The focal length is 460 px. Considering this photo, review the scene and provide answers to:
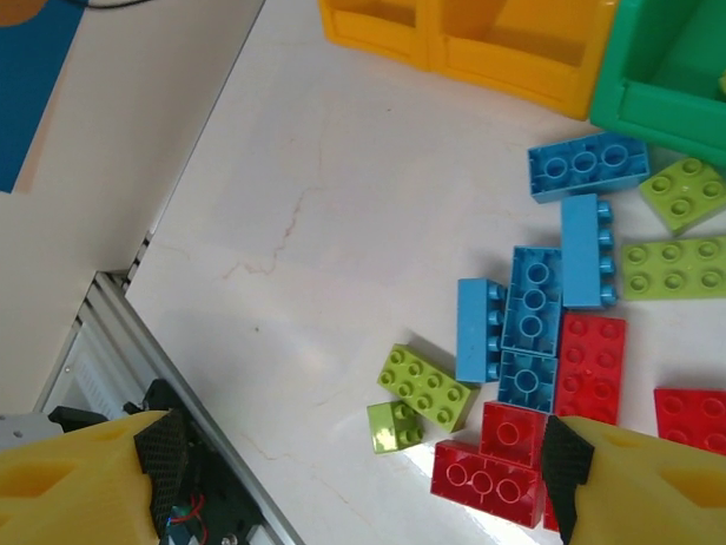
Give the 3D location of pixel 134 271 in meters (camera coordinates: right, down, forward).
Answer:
(-0.292, -0.001, 0.587)

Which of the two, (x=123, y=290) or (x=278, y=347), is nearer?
(x=278, y=347)

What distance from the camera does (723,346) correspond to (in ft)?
0.793

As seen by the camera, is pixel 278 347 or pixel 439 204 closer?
pixel 439 204

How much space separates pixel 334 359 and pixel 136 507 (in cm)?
30.5

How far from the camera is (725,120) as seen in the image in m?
0.221

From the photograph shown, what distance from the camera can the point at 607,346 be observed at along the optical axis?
25.6 cm

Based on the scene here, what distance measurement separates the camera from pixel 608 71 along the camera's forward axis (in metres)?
0.243

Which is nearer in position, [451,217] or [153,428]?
[153,428]

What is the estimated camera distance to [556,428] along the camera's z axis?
0.089 meters

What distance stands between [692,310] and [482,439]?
13.6 centimetres

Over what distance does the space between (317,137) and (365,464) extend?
0.285 meters

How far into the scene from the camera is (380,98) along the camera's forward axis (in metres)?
0.395

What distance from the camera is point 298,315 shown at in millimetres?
407

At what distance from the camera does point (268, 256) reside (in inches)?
17.36

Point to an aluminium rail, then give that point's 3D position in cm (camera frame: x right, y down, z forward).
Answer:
[187,399], at (-17.8, 12.9, 46.7)

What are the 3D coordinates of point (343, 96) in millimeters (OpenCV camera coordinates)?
(-18, -160, 419)

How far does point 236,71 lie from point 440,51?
0.287 metres
